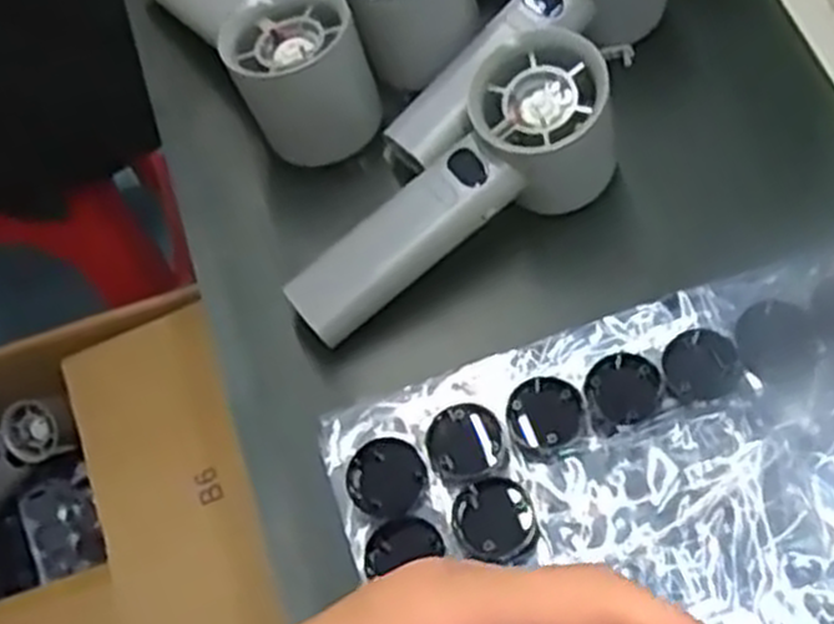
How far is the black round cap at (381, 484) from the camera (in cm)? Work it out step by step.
Edge pixels: (386, 436), (386, 521)
Actual size ≈ 3.2 cm
Size in pixels = 521 - 436 = 85 px
Focal length ≈ 950 px
Depth = focal length · actual size / size in pixels = 950 · 3.2 / 85 = 35.8 cm
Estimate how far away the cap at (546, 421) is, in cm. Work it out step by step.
Edge pixels: (545, 376), (545, 456)
Actual size ≈ 3.0 cm
Size in pixels = 456 - 376 = 80 px
Depth = focal length · actual size / size in pixels = 950 · 3.0 / 80 = 35.6 cm
